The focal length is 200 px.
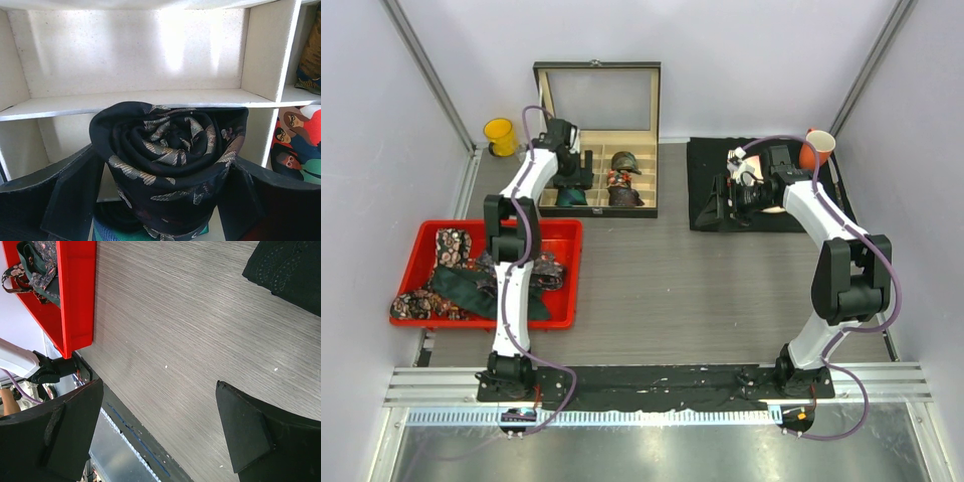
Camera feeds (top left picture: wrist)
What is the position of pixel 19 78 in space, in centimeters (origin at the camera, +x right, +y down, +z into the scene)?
(-9.4, -2.8, 13.2)

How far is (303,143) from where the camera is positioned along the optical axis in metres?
0.13

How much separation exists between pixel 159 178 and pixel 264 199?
0.04m

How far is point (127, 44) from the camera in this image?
13.7 centimetres

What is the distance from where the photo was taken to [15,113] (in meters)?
0.11

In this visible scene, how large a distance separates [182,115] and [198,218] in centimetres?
5.4

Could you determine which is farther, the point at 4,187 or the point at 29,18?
the point at 29,18

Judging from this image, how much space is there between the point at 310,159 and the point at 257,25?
3.62 inches

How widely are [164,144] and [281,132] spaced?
97 millimetres

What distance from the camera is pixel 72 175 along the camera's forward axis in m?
0.09

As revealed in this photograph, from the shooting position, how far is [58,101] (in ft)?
0.42

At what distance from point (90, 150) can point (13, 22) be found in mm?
95

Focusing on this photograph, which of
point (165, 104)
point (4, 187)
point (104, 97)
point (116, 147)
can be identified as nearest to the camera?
point (4, 187)

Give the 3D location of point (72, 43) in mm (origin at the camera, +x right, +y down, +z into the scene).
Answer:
(-60, -52, 133)

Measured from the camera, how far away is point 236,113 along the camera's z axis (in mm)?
113

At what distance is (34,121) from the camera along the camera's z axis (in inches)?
5.78

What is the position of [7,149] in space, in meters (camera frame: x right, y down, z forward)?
(-0.091, 0.017, 0.116)

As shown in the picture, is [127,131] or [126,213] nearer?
[127,131]

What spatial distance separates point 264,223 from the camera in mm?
71

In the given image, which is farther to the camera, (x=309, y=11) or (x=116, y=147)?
(x=309, y=11)

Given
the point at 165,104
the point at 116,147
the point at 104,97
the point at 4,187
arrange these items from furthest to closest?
the point at 104,97 → the point at 165,104 → the point at 116,147 → the point at 4,187

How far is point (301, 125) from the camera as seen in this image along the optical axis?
125 mm

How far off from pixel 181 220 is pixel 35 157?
119 millimetres
